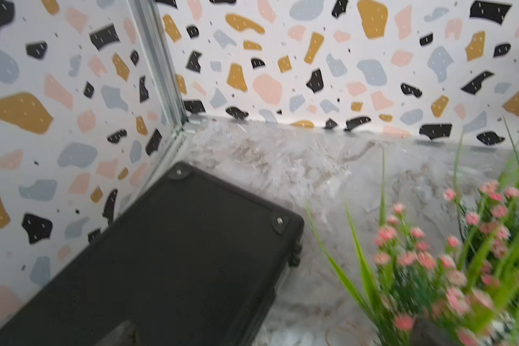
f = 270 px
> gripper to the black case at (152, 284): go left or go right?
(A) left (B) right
(A)
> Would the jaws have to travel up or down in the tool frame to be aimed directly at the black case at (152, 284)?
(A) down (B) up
(A)
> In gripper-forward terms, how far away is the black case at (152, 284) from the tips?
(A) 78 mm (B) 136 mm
(B)
